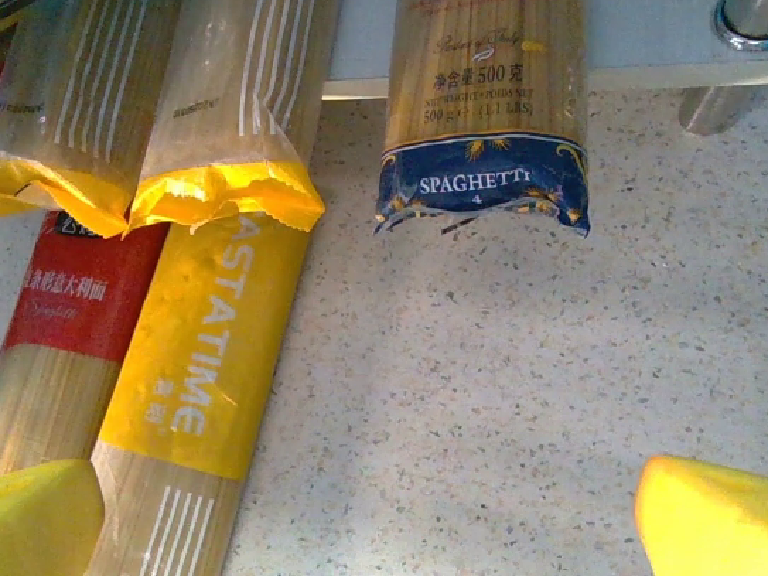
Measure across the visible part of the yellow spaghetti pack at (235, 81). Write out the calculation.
Real size ≈ 7.2 cm
Edge pixels: (166, 75), (322, 89)
Apparent size = sqrt((322 - 166)^2 + (89 - 75)^2) = 157 px
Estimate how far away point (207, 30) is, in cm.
24.7
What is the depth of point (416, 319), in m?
0.281
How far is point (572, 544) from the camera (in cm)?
23.5
